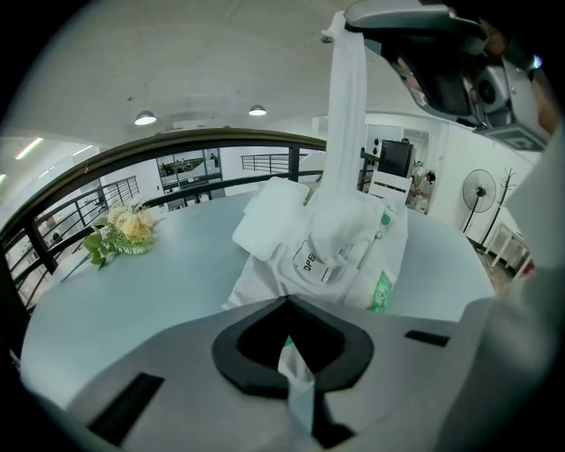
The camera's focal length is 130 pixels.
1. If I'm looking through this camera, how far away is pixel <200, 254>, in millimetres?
roughly 190 millimetres
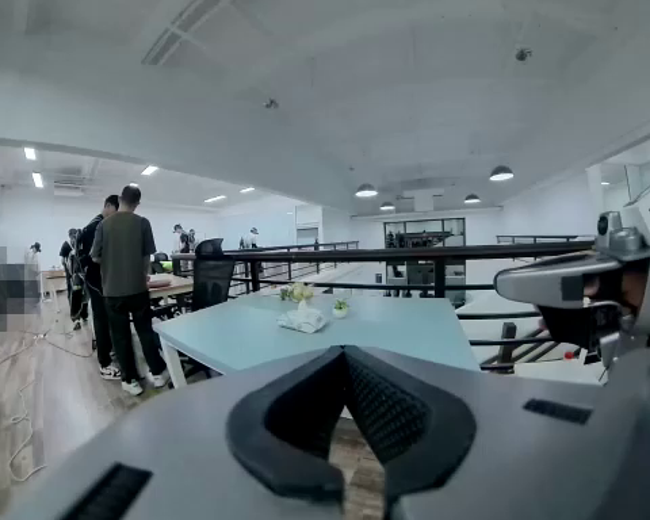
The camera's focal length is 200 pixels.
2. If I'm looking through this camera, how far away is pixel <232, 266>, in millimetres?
roughly 1605 millimetres
